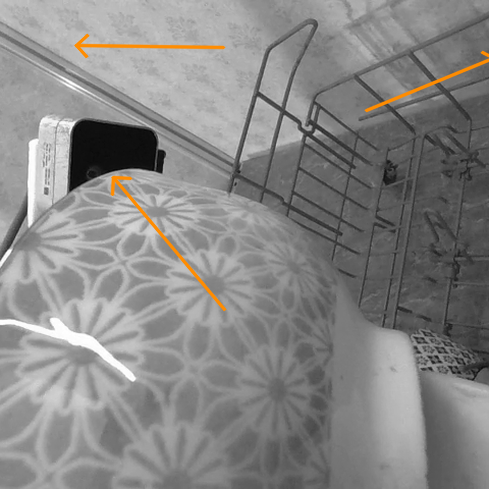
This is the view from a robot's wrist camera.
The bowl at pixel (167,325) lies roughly 4.2 centimeters from the fingertips.
